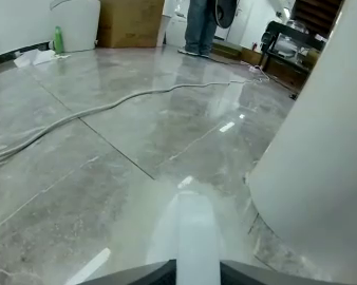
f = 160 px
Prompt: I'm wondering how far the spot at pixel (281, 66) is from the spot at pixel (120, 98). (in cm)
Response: around 301.7 cm

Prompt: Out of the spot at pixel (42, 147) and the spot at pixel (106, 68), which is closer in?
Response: the spot at pixel (42, 147)

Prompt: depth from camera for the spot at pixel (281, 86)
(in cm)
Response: around 150.8 cm

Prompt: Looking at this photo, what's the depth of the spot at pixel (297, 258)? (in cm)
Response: around 14.3 cm

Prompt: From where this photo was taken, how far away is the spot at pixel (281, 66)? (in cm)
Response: around 243.5 cm

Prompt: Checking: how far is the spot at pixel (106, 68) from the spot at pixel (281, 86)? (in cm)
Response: around 161.2 cm

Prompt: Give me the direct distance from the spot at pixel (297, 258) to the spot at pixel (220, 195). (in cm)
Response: around 14.3 cm

